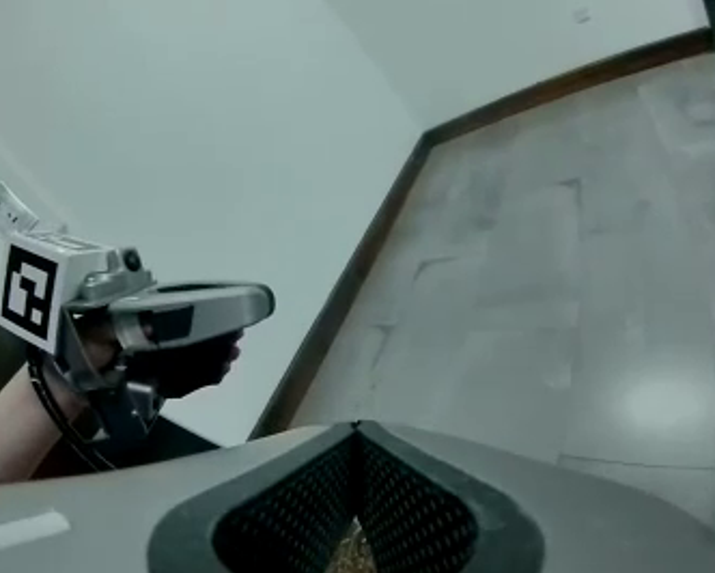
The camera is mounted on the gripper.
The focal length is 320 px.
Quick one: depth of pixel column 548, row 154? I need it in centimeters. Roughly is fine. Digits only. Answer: 152
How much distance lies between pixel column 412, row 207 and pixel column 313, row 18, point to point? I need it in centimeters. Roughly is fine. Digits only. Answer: 150
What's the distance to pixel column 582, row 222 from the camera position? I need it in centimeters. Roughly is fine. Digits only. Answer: 114
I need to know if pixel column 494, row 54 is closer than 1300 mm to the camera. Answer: No.
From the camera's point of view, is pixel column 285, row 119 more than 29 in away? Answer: Yes.
